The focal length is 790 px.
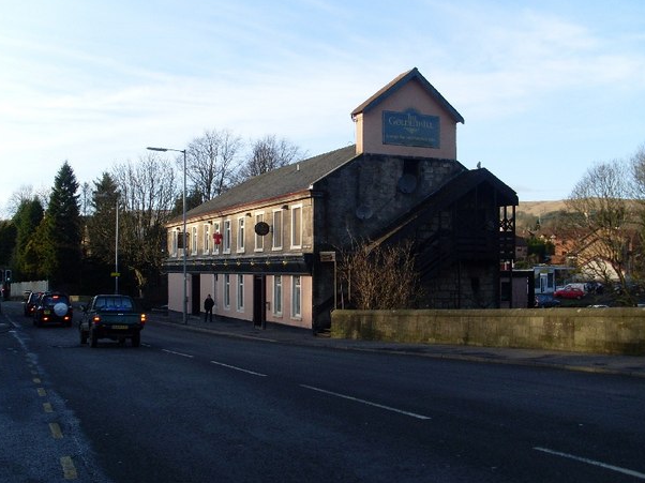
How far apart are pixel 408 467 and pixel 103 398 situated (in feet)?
23.5

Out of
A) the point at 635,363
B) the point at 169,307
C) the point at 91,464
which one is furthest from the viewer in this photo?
the point at 169,307

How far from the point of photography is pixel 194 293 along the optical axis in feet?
181

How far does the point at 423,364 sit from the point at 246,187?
111 feet

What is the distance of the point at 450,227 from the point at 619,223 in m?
15.5

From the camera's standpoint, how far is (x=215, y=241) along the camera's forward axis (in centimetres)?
4850

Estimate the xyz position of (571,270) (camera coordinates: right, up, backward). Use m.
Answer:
(16.21, -1.88, -51.06)

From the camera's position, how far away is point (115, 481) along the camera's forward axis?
7.43 m

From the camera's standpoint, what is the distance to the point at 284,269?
3742 cm

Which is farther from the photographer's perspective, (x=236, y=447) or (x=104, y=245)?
(x=104, y=245)

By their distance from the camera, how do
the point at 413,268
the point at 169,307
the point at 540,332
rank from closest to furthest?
1. the point at 540,332
2. the point at 413,268
3. the point at 169,307

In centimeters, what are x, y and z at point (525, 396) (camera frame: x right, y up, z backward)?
(331, -254, -1281)

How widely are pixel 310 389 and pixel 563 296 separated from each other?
69.6 meters

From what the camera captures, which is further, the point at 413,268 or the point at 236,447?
the point at 413,268

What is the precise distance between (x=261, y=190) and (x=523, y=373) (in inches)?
1206

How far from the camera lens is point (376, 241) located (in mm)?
34573

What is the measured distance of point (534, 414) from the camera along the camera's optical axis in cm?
1086

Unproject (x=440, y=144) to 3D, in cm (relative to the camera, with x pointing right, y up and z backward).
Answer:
(580, 478, -3856)

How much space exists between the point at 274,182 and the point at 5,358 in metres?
24.8

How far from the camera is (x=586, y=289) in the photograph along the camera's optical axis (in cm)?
7817

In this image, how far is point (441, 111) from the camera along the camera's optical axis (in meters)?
38.4

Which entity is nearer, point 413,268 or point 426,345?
point 426,345

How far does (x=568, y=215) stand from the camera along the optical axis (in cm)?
5400
